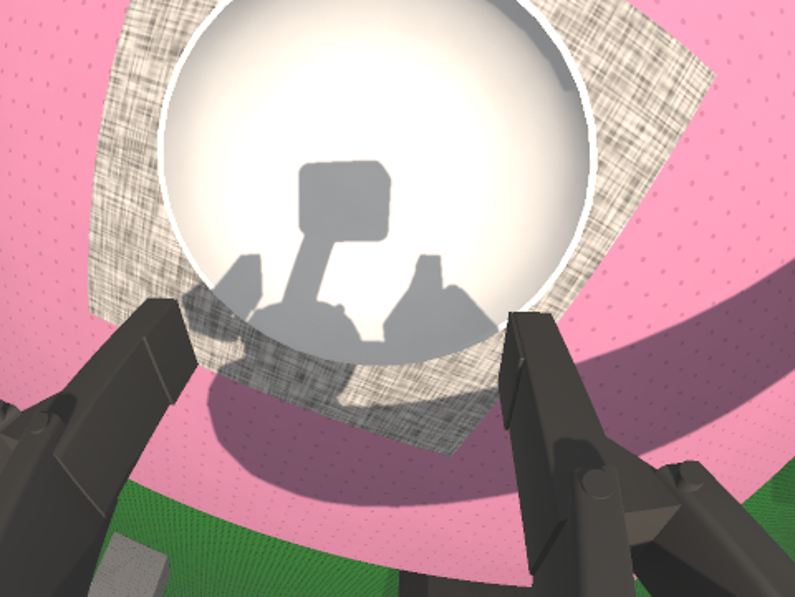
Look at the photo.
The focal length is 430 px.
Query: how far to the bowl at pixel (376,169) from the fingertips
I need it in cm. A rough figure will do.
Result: roughly 13 cm
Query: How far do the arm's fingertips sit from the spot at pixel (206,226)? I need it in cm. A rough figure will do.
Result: roughly 13 cm
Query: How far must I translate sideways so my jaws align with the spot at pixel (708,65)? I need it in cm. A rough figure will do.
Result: right 17 cm
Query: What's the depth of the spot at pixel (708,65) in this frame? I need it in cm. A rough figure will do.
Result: roughly 17 cm
